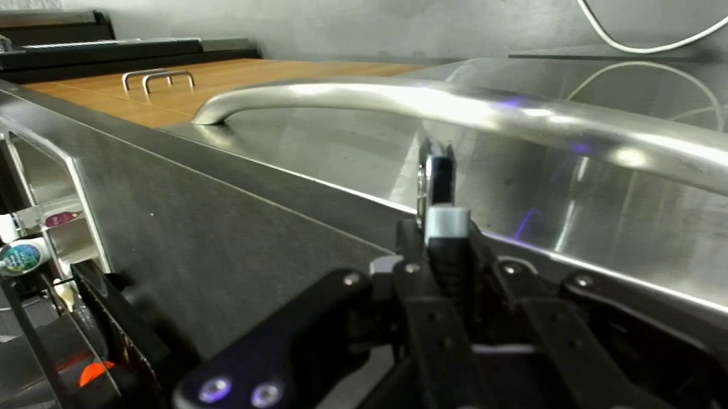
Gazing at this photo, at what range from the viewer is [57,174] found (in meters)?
0.900

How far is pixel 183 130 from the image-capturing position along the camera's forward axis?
426 millimetres

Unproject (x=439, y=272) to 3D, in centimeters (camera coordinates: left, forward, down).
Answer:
(-2.7, 14.7, 2.4)

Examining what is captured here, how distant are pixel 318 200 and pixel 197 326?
0.277 metres

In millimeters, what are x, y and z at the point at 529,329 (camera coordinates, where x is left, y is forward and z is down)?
(-38, 97, 29)

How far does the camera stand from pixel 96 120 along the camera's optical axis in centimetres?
48.8

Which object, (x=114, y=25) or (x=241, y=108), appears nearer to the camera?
(x=241, y=108)

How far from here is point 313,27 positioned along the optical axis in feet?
4.240

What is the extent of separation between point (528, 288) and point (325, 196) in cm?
14.9

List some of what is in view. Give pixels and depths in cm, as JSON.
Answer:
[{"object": "bar handle", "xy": [369, 95], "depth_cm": 27.4}]

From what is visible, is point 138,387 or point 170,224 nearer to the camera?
point 170,224

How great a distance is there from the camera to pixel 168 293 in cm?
47.1

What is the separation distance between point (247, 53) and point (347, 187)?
136.9cm

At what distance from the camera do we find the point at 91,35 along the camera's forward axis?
2.068m

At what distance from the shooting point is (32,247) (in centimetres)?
89.0

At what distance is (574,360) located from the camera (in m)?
0.082

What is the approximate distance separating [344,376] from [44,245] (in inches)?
41.37

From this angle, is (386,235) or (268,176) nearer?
(386,235)
